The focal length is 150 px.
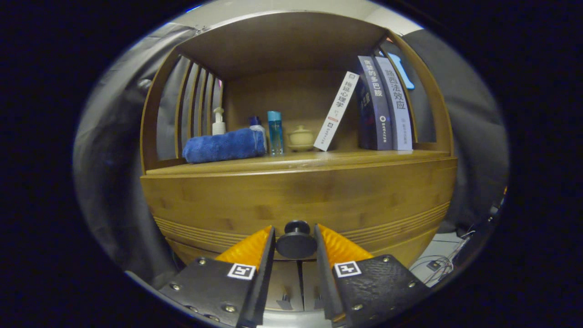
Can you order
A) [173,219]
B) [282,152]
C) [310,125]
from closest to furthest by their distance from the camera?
[173,219] < [282,152] < [310,125]

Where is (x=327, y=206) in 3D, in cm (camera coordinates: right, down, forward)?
(3.6, 4.6, 15.7)

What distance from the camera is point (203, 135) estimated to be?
385 millimetres

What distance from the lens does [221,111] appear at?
1.351 ft

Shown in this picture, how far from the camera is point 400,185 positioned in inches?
5.92

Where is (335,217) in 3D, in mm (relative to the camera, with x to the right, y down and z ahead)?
(47, 63, 159)

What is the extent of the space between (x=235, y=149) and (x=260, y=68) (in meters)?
0.42

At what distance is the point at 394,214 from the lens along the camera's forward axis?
0.514ft

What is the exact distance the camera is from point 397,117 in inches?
8.75

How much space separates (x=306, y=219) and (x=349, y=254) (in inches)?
3.20

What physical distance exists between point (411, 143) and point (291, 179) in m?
0.25

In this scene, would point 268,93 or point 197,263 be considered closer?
point 197,263

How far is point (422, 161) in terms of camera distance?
0.501 feet

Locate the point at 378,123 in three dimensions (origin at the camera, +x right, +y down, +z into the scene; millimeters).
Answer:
(172, -109, 259)

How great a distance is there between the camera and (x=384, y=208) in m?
0.15

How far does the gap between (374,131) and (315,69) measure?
1.376 ft

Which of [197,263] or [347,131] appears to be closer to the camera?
[197,263]

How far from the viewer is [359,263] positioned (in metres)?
0.06

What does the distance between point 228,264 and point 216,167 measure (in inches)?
5.49

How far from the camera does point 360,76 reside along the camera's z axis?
0.28 m

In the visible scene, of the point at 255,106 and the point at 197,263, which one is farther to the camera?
the point at 255,106

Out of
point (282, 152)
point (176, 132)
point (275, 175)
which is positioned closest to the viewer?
point (275, 175)

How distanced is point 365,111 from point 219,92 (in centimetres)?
52.0
